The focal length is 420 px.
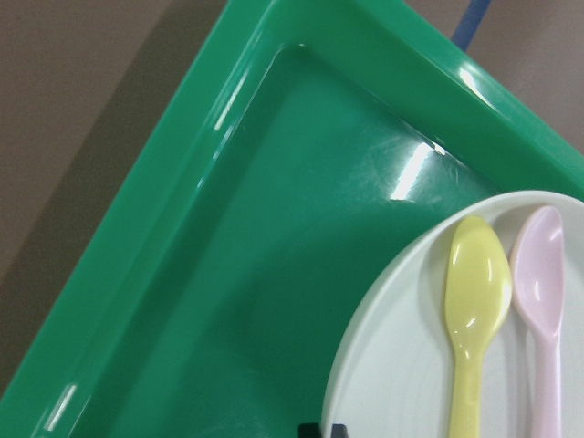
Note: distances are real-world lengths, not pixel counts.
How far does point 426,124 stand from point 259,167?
0.274ft

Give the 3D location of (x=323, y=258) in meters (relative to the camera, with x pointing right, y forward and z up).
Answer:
(0.014, 0.188, -0.017)

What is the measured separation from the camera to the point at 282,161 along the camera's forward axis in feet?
0.594

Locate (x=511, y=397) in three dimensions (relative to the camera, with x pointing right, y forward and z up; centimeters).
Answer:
(9.2, 17.7, -7.4)

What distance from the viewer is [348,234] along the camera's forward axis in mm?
192

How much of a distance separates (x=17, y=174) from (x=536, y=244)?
0.197 m

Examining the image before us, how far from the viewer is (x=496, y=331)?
0.546 ft

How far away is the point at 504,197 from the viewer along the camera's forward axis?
167 millimetres

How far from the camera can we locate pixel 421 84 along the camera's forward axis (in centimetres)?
18.2

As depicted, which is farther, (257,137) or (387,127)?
(387,127)

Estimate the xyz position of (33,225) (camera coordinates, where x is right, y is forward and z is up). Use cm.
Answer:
(-9.2, 15.1, -0.2)

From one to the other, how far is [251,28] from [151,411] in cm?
14.6

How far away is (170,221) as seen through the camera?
0.536 feet

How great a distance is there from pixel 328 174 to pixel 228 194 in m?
0.046

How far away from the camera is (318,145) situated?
187 millimetres

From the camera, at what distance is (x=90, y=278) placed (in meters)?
0.127

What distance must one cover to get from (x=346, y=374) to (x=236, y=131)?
10.4 centimetres

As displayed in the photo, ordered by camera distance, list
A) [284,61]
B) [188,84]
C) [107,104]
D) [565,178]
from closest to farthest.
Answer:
[188,84] < [107,104] < [284,61] < [565,178]

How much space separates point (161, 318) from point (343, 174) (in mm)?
98

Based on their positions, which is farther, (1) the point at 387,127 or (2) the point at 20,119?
(1) the point at 387,127

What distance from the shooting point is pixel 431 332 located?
0.167 metres

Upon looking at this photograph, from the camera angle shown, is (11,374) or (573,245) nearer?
(11,374)

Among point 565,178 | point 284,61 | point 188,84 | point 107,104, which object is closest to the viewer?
point 188,84
